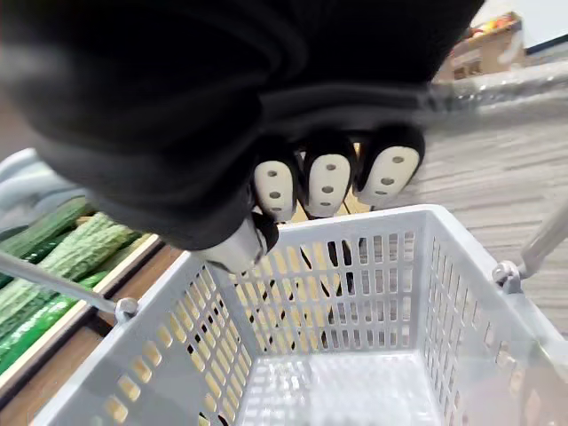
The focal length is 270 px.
Determine the additional camera distance of point (505, 402) over point (229, 238).
Answer:
The depth of point (505, 402) minus the depth of point (229, 238) comes out to 3.1 cm.
Determine the additional camera distance of point (368, 219) over point (358, 127).
Answer:
The depth of point (368, 219) minus the depth of point (358, 127) comes out to 18.4 cm.
Determine the additional camera distance of point (508, 223) over point (383, 102).
Answer:
The depth of point (508, 223) minus the depth of point (383, 102) comes out to 114.2 cm.
Guess how far point (396, 98) is from the lens.
Answer:
Point (396, 98) lies at roughly 6.8 cm from the camera.
How far from point (508, 223) is point (396, 98)?
Answer:
The distance of point (396, 98) from point (508, 223) is about 153.2 cm.
